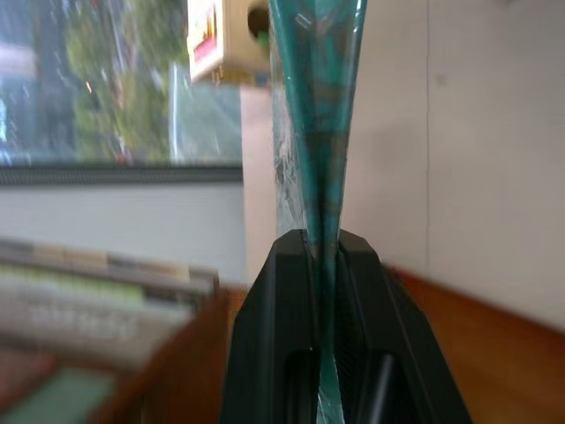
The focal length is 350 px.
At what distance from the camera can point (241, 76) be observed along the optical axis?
18.28 inches

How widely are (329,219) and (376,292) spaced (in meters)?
0.018

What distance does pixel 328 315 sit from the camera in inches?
3.06

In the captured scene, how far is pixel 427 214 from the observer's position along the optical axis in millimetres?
314

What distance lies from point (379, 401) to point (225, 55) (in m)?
0.432

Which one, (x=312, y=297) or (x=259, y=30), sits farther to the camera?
(x=259, y=30)

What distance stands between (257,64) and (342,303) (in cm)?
42.5

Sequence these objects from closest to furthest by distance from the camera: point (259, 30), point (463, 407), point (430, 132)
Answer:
point (463, 407)
point (430, 132)
point (259, 30)

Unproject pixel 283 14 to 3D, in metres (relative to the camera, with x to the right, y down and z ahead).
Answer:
(0.000, -0.041, 0.071)

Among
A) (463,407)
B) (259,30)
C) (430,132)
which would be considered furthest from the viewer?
(259,30)

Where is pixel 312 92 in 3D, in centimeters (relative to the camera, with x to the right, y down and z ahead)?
(0.6, -2.5, 7.1)

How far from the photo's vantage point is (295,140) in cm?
7.4

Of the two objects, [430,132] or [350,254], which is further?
[430,132]

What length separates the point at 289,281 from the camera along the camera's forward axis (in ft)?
0.228

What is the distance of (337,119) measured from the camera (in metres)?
0.071

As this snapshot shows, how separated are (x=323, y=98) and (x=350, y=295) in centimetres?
4.0

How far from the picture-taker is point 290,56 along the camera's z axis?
71mm

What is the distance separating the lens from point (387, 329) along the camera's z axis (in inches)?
2.44

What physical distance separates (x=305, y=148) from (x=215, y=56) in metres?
0.415

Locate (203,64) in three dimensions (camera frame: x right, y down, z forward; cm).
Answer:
(-10.8, -20.3, 47.2)

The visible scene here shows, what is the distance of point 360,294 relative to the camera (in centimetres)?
6.6
